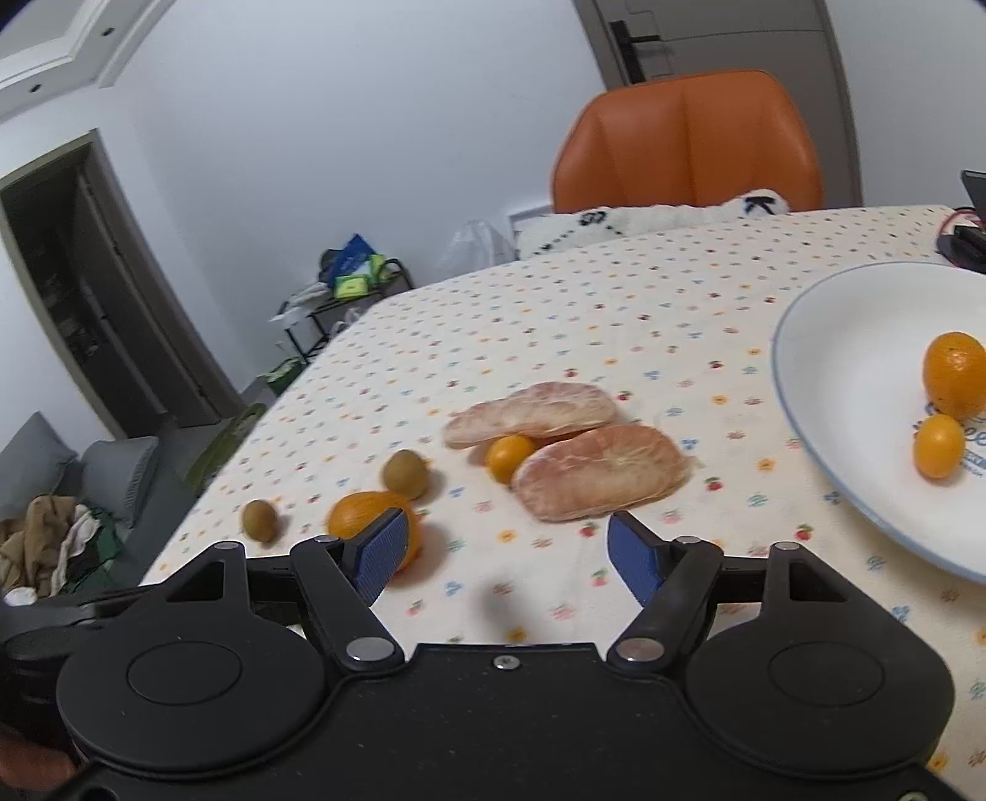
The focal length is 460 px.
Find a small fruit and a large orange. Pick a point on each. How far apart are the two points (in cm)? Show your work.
Small fruit: pixel (508, 451), depth ≈ 21.5 cm
Large orange: pixel (357, 510), depth ≈ 19.1 cm
Difference in the image plane ≈ 7.0 cm
Depth difference = 21.5 − 19.1 = 2.4 cm
Straight-line distance = √(difference in the image plane² + depth difference²) = √(7.0² + 2.4²) = 7.4 cm
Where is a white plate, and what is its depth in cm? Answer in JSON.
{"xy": [850, 343], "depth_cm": 18.6}
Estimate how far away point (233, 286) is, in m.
2.180
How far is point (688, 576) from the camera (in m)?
0.079
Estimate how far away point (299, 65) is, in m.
1.354
